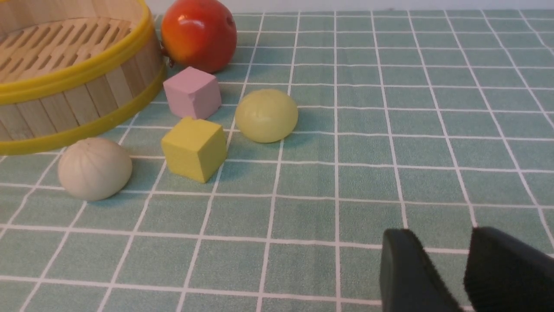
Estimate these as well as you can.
What's the camera's distance to the spot at (x=438, y=154)? Answer in cm. No need to be exact.
=> The depth is 33 cm.
What's the camera's distance to the spot at (x=13, y=190)? Answer in cm. No need to be exact.
=> The depth is 32 cm.
What's the camera's distance to the spot at (x=212, y=156)? Answer in cm. No need to be exact.
=> The depth is 31 cm.
